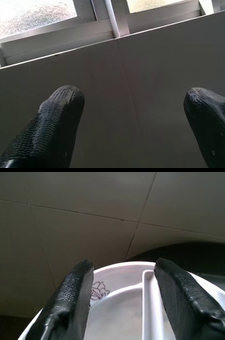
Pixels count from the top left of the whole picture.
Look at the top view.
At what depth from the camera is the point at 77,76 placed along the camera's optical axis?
0.821ft

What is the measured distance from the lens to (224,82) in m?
0.320

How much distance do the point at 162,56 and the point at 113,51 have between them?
74 mm

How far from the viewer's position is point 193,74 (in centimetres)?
30.0

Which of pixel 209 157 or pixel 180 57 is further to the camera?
pixel 180 57

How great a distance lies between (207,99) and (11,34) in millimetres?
334

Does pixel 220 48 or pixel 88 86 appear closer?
pixel 88 86

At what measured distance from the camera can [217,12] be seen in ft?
0.985

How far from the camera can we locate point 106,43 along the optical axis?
25.5cm

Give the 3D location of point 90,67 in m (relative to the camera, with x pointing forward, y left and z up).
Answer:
(0.253, 0.027, 0.021)

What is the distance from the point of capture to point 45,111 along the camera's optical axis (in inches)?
2.86

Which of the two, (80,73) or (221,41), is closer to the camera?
(80,73)

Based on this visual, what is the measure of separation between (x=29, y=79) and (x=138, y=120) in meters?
0.153

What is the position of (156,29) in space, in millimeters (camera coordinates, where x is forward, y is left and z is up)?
(273, -61, 76)

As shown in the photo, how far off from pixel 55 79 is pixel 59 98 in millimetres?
169

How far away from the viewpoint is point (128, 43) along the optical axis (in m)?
0.264

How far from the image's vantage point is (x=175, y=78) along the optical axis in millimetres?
292
